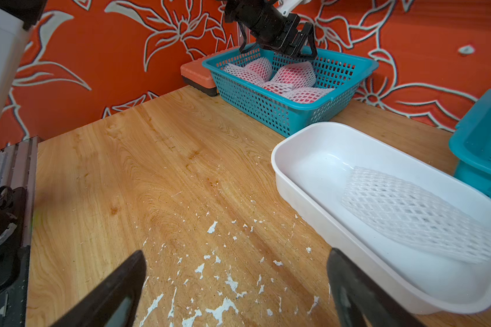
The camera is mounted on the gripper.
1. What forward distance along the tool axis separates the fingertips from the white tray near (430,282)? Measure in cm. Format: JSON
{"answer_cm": 7.6}
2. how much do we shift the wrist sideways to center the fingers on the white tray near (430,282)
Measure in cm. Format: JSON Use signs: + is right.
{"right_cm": 22.1}
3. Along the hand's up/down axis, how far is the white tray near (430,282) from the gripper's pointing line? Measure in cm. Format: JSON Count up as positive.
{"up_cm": -14.2}
